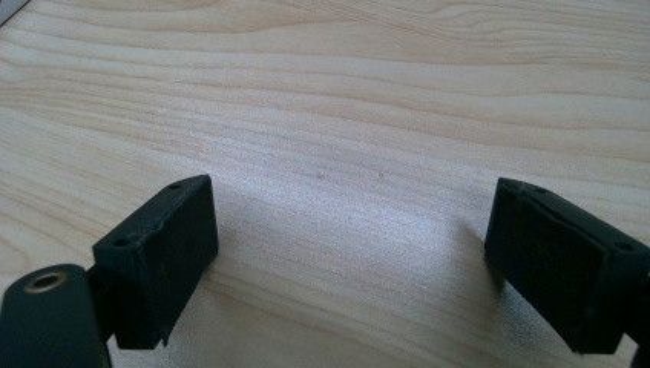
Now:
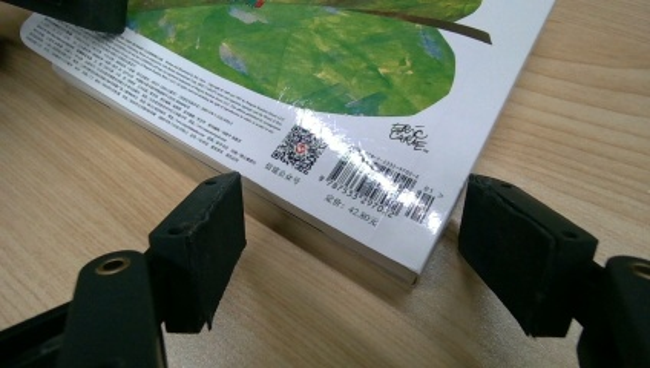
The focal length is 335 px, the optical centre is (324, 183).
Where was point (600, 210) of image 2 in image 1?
[106, 130]
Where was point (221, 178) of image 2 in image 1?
on the gripper
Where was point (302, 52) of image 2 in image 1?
out of view
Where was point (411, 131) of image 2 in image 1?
out of view
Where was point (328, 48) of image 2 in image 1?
out of view
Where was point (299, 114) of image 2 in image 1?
out of view
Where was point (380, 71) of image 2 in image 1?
out of view
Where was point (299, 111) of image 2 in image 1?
out of view
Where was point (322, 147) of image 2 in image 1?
out of view
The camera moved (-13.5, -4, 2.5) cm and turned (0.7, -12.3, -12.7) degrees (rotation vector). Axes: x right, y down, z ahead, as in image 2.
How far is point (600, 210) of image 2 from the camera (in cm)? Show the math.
Match in image 1: (106, 130)
Lens distortion: small
With the camera's turn undone = (106, 130) rotated by (-0.7, 12.3, 12.7) degrees = (211, 105)
Shift in x = 211 - 600 = -389 px
Pixels from centre = 211 - 324 = -113 px
Depth = (focal length * move right - pixels from centre * move ahead) / shift = (335 * (-13.5) - (-113) * 2.5) / (-389) = (-4522.5 - (-282.5)) / (-389) = -4240 / (-389) = 10.9 cm
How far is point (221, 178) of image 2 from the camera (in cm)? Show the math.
Match in image 1: it moves with the camera, so can't triangulate
Depth by eye: about 8.5 cm
